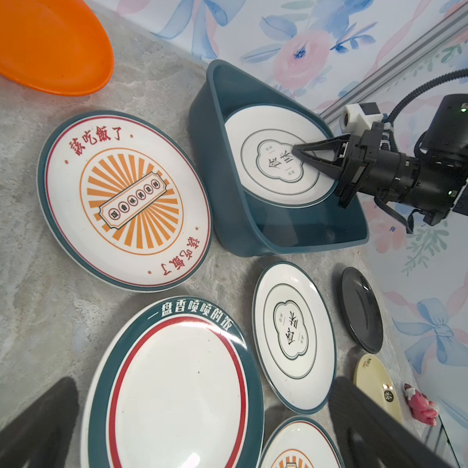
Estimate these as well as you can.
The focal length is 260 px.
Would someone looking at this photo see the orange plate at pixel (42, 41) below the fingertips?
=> No.
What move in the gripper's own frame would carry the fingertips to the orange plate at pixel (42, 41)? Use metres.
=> You'd move 0.165 m to the left, 0.135 m up and 0.257 m forward.
